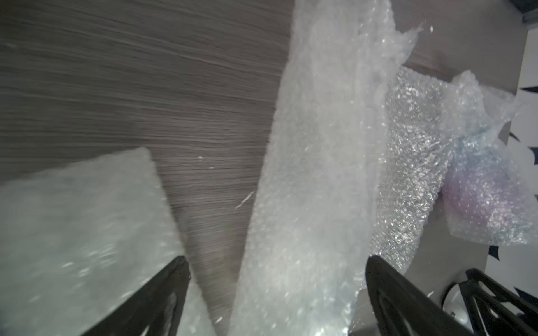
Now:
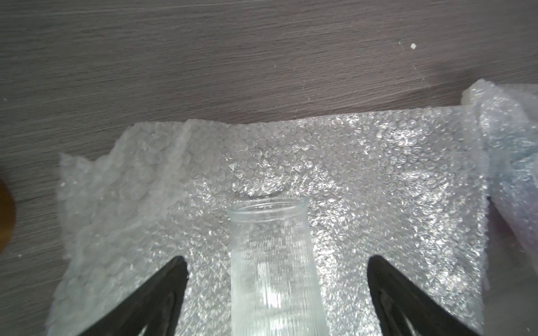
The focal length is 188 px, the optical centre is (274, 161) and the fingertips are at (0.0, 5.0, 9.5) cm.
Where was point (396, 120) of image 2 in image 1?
[412, 79]
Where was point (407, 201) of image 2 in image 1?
[400, 149]
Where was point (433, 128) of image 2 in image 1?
[434, 94]
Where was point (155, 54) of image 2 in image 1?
out of view
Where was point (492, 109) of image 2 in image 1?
[469, 94]
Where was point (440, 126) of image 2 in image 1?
[439, 94]
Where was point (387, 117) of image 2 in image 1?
[408, 74]
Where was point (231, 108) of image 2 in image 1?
out of view
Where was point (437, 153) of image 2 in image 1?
[430, 115]
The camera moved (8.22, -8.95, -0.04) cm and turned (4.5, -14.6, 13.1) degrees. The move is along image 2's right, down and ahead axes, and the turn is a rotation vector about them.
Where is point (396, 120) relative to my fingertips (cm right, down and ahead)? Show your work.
In image 1: (412, 79)
Lens distortion: small
With the camera's turn undone = (412, 79) rotated by (-4.5, 14.6, -13.1) degrees = (467, 38)
Disparity in y = 38 - 120 = -82 px
Pixels from centre = 38 - 161 = -123 px
Depth = (focal length * move down - pixels from centre * move ahead) / disparity = (188 * (-8.95) - (-123) * (-0.04)) / (-82) = (-1682.6 - 4.92) / (-82) = -1687.52 / (-82) = 20.6 cm
Right of the camera ≈ 13.4 cm
Down from the camera ≈ -4.1 cm
From the fingertips = (right, down, depth) - fingertips = (13.4, -4.1, 20.6) - (0.0, 5.0, 9.5) = (13.4, -9.1, 11.1) cm
Is that point where the fingertips would close? no
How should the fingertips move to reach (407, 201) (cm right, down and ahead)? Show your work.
In image 1: (400, 149)
Lens distortion: small
With the camera's turn undone = (400, 149) rotated by (-4.5, 14.6, -13.1) degrees = (477, 121)
Disparity in y = 121 - 201 = -80 px
Pixels from centre = 121 - 161 = -40 px
Depth = (focal length * move down - pixels from centre * move ahead) / disparity = (188 * (-8.95) - (-40) * (-0.04)) / (-80) = (-1682.6 - 1.6) / (-80) = -1684.2 / (-80) = 21.1 cm
Right of the camera ≈ 15.0 cm
Down from the camera ≈ 4.2 cm
From the fingertips = (right, down, depth) - fingertips = (15.0, 4.2, 21.1) - (0.0, 5.0, 9.5) = (15.0, -0.8, 11.6) cm
Is that point where the fingertips would close? no
